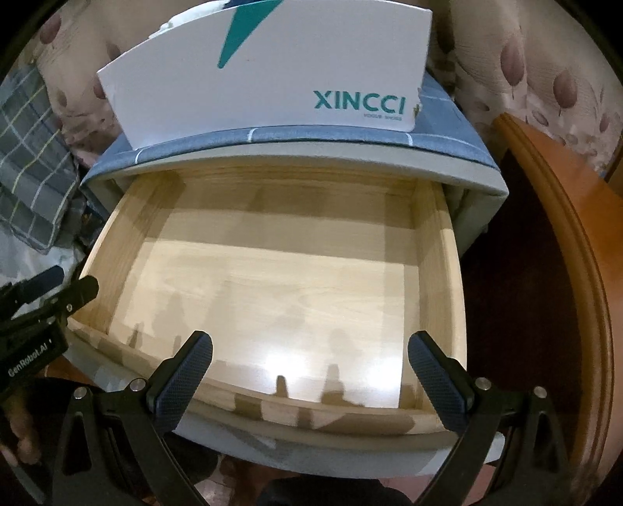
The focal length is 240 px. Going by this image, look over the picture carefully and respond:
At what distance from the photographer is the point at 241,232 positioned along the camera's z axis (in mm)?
301

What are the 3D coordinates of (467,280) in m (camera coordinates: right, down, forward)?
(0.197, 0.019, 0.257)

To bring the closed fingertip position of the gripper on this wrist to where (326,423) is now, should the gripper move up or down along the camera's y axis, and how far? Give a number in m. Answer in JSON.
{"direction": "down", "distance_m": 0.069}

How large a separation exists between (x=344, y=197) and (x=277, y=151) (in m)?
0.175

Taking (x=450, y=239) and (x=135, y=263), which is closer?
(x=450, y=239)

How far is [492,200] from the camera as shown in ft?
0.504

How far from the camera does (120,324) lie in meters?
0.240

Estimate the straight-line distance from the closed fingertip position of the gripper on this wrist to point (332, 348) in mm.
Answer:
111

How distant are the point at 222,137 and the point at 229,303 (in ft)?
0.566

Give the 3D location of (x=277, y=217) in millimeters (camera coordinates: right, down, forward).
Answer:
(-45, -63, 309)

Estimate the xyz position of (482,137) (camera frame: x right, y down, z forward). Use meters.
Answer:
(0.290, -0.217, 0.286)

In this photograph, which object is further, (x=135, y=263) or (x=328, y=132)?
(x=135, y=263)

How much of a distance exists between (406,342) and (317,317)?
0.320ft

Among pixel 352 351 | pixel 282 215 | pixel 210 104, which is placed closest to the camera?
pixel 210 104

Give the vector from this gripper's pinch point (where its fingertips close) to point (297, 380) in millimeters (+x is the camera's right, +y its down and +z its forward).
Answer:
(-14, 75, 85)

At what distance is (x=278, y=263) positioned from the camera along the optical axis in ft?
0.907

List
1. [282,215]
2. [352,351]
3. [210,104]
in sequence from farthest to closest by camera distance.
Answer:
[282,215], [352,351], [210,104]

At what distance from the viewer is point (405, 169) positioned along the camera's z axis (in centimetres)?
15.3

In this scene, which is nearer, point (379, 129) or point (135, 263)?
point (379, 129)

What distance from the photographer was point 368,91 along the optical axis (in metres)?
0.140

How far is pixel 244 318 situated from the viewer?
24.6cm

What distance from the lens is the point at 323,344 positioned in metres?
0.231

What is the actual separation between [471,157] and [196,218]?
0.342 meters

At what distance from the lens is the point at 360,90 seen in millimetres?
140

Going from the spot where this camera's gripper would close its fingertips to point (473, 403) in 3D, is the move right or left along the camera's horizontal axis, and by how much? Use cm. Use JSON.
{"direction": "right", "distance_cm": 5.1}

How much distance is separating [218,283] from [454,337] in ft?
0.815
